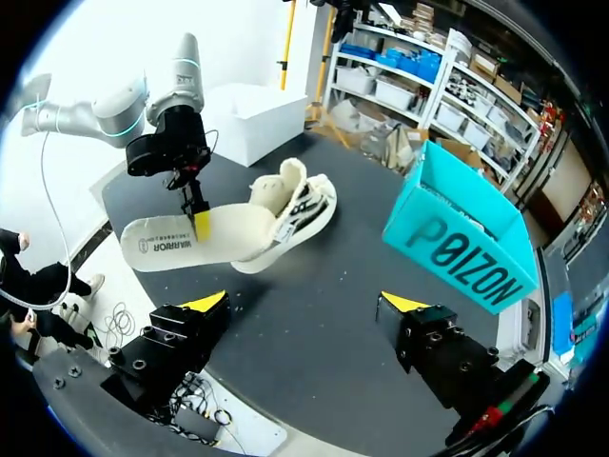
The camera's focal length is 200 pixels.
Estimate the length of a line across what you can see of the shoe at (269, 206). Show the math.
Physical size ≈ 13.0 cm
Edges: (254, 183), (295, 245)
Size in the image = √((295 - 254)² + (245 - 183)²) = 74 px
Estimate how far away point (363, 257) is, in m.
0.374
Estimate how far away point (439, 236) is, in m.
0.309
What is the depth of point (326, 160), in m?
0.571
